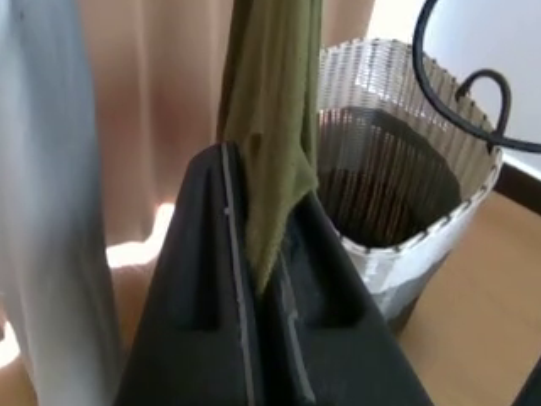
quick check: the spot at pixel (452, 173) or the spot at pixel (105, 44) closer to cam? spot at pixel (105, 44)
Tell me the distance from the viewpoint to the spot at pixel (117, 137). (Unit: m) 0.833
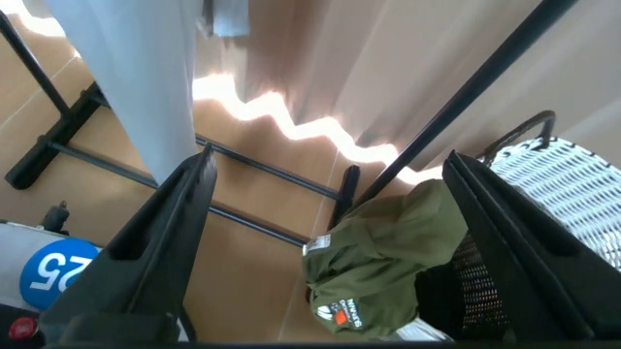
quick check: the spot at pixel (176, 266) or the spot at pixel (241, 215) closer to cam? spot at pixel (176, 266)
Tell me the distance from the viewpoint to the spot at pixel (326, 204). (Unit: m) 0.835
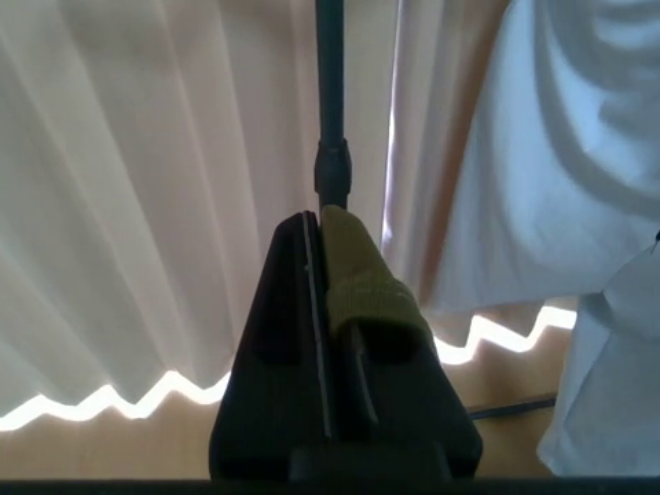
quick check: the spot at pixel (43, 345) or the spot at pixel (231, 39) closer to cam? spot at pixel (231, 39)
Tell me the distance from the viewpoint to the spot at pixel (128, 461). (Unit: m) 0.965
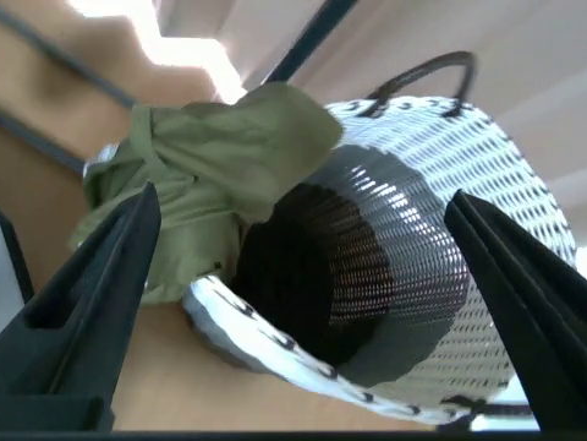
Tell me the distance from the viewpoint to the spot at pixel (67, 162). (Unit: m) 0.650
